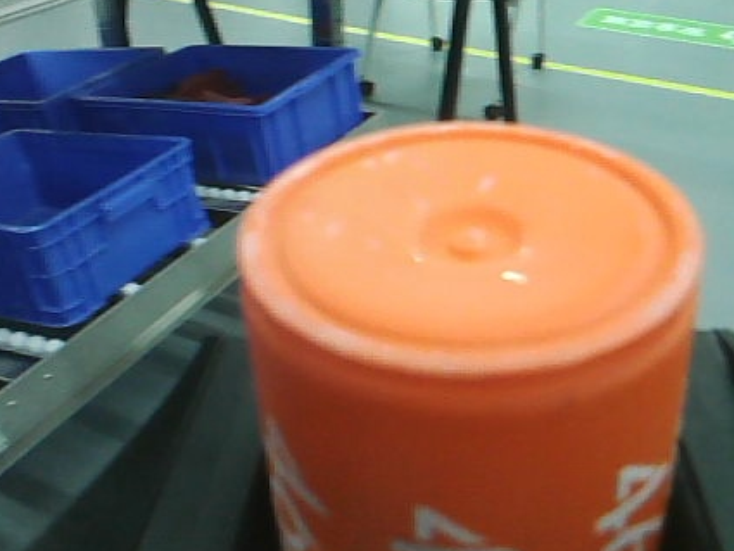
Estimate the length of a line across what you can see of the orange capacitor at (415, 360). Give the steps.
Real size ≈ 4.2 cm
Endpoints: (253, 360), (689, 360)
Size in pixels = 689 - 253 = 436 px
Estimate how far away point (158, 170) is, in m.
1.33
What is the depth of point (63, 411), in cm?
115.5
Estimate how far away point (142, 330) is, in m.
1.27
